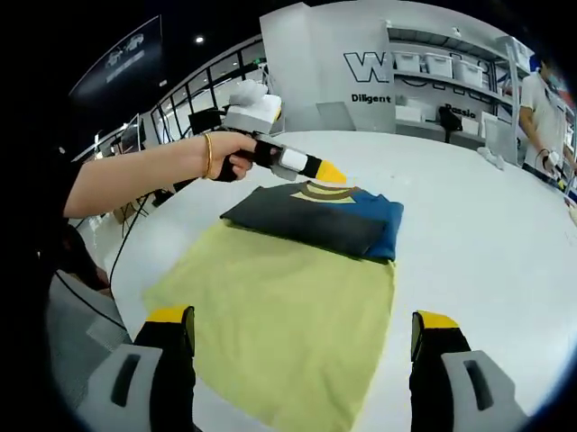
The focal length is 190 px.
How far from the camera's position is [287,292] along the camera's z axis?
0.233 meters

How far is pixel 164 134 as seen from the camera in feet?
14.600

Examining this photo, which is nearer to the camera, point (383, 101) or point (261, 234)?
point (261, 234)

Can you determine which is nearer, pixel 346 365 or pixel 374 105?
pixel 346 365

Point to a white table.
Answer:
(477, 225)

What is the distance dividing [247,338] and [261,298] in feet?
0.192

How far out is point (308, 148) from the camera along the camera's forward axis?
0.741 m

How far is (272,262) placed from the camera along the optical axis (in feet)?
0.913

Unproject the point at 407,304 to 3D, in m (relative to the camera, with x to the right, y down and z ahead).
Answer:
(0.131, 0.095, 0.187)

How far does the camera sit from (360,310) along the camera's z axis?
0.648ft

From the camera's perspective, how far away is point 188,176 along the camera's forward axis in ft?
0.647

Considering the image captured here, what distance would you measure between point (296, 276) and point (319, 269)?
0.034 meters

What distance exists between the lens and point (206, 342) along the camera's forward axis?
7.20 inches

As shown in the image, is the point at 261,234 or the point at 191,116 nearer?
the point at 261,234

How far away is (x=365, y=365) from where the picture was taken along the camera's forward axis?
0.144 metres

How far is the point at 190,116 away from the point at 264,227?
9.247ft

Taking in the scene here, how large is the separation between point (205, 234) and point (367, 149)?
1.996 ft

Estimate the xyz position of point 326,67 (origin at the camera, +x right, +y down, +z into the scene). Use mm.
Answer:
(369, -2114, 1851)
